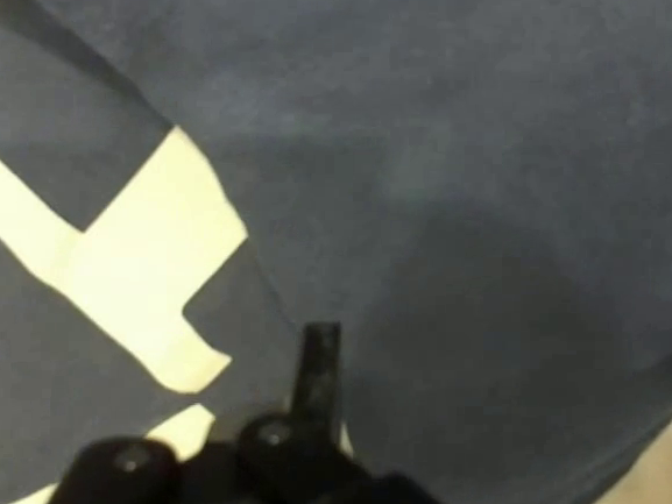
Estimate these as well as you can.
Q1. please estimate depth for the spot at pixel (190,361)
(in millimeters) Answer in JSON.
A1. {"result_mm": 194}

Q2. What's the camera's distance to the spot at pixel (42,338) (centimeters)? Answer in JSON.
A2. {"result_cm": 19}

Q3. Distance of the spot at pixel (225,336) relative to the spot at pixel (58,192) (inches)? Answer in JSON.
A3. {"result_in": 2}

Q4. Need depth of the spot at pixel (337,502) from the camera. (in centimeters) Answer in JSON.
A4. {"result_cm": 10}

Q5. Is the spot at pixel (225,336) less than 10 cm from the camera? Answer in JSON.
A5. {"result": false}

